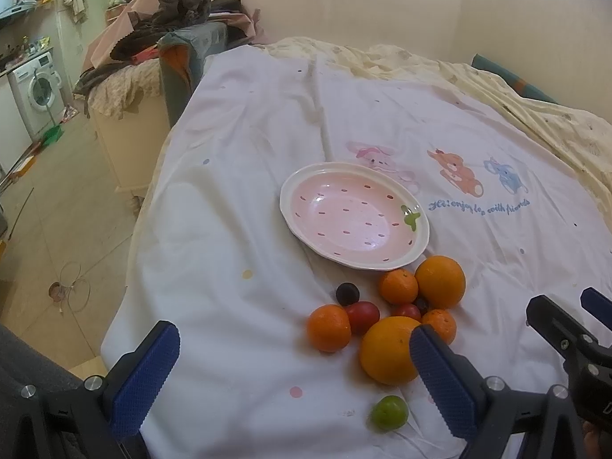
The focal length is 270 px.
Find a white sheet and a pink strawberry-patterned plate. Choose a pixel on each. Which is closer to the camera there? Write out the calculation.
White sheet: pixel (238, 449), depth ≈ 15.8 cm
Pink strawberry-patterned plate: pixel (347, 211), depth ≈ 37.1 cm
Depths: 15.8 < 37.1
Answer: white sheet
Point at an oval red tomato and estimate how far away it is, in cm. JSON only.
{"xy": [408, 309], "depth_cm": 25.4}
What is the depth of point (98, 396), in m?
0.055
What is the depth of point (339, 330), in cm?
22.0
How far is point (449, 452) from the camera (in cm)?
15.7
